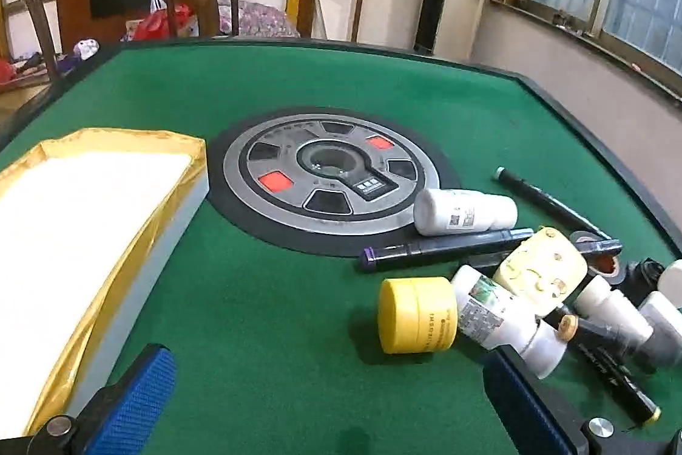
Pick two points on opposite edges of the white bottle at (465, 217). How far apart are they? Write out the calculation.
Physical size ≈ 3.1 cm
Edges: (465, 190), (465, 233)
Size in the image = 233 - 190 = 43 px
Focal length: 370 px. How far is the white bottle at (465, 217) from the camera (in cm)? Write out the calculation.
Distance from the camera = focal length × physical size / size in the image = 370 × 3.1 / 43 = 26.7 cm
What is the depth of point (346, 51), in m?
0.621
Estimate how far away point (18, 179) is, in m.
0.244
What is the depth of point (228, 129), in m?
0.362
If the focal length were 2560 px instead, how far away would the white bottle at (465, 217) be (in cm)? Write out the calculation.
Distance from the camera = focal length × physical size / size in the image = 2560 × 3.1 / 43 = 184.6 cm
